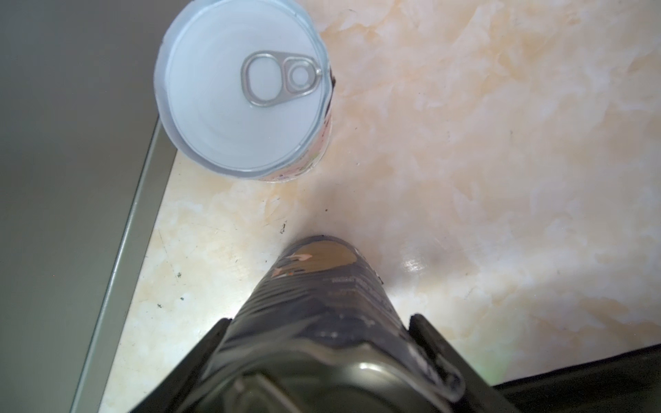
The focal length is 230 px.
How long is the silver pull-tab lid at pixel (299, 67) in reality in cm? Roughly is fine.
3 centimetres

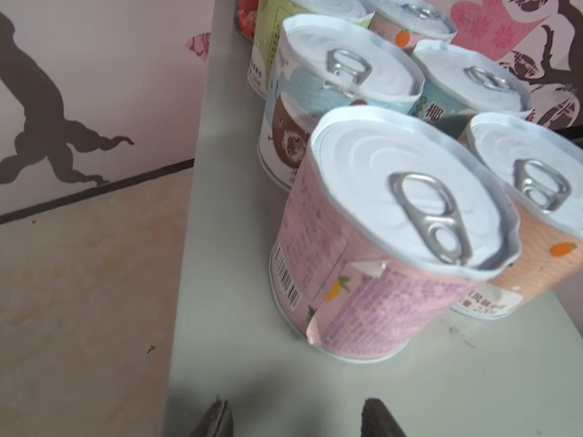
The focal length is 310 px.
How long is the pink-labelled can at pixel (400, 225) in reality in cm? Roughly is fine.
9 centimetres

